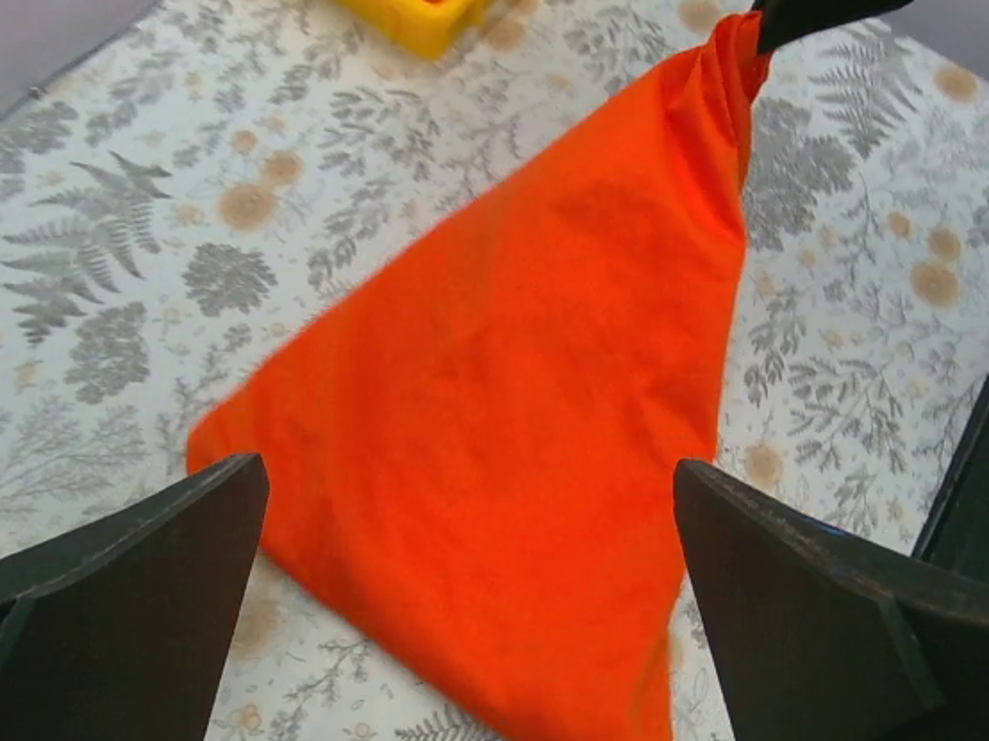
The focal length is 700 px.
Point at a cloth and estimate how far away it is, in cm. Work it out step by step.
Pixel: (473, 431)
Endpoints: (271, 358), (717, 415)
Size in pixels = √((717 - 271)² + (415 - 358)²) = 450 px
True size ≈ 28.3 cm
Distance = focal length · true size / size in pixels = 700 · 28.3 / 450 = 44.0 cm
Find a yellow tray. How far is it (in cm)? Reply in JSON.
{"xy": [413, 24], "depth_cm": 52.2}
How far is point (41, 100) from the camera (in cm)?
51.9
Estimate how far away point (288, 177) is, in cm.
51.8
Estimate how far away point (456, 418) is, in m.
0.429
